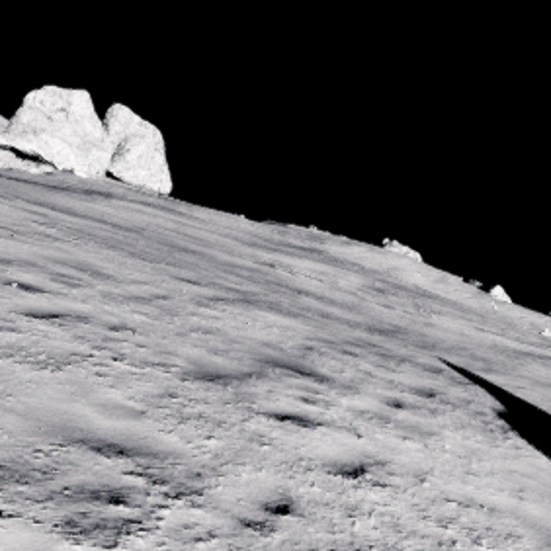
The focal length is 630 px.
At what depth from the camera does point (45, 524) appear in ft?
12.2

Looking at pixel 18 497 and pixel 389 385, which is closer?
pixel 18 497

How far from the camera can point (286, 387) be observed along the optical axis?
7.81 m

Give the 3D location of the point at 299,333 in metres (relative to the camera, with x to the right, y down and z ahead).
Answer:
(0.44, 1.08, 11.07)

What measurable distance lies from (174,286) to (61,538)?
779 centimetres

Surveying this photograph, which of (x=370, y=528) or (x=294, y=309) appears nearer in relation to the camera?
(x=370, y=528)

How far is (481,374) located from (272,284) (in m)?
5.46

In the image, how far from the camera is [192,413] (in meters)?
6.07

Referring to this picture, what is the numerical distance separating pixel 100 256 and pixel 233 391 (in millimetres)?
5533

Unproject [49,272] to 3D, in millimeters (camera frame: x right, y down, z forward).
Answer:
(-3360, 17, 9422)

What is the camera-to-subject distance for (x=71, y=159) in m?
41.8

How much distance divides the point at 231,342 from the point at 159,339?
1.29 m

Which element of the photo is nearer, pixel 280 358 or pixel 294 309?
pixel 280 358

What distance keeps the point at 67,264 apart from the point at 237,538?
23.1ft

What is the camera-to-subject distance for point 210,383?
7.05 meters

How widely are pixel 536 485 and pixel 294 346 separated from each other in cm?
415

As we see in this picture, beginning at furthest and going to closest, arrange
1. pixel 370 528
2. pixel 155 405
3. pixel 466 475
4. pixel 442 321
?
pixel 442 321, pixel 466 475, pixel 155 405, pixel 370 528

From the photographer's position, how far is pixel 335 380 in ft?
29.2

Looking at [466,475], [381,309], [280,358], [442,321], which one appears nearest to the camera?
[466,475]

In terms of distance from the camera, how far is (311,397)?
7.77 meters

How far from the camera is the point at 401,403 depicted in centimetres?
884

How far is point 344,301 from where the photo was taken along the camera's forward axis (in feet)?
56.6

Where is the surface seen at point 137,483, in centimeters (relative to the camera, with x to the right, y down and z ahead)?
(-103, 157, 449)
